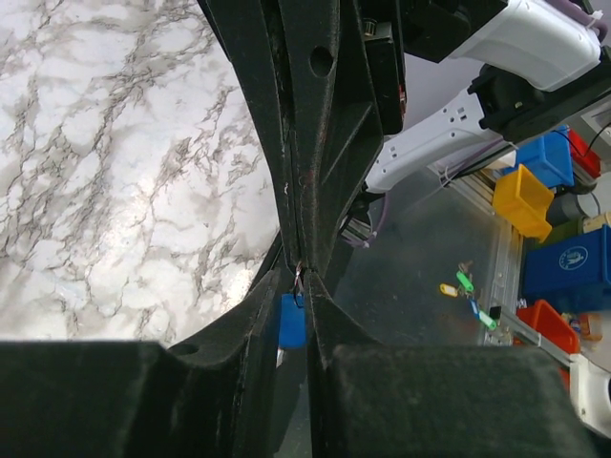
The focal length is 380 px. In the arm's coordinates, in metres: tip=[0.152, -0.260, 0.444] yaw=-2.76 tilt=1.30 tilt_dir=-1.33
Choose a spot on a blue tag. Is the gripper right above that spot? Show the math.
Blue tag: at (296, 329)
Going straight down, the gripper lands at: (153, 355)
Offset right in the image ≈ 0.006 m
Offset up in the image ≈ -0.018 m, after correcting for the viewing angle (in raw pixels, the point is above the landing spot)
Image right, in the arm's axes = (cos(yaw), sin(yaw)) = (cos(-2.76), sin(-2.76)) = (-0.928, -0.372)
Image up, in the arm's axes = (-sin(yaw), cos(yaw)) = (0.372, -0.928)
Move = offset right × image right + offset up × image up = 0.006 × (-0.928, -0.372) + (-0.018) × (0.372, -0.928) = (-0.012, 0.014) m
Target = tip + move = (0.152, -0.260) + (-0.012, 0.014) = (0.140, -0.246) m
Length of the move = √((-0.012)² + 0.014²) = 0.018 m
Lined up (within 0.02 m)? 0.018 < 0.02, so yes
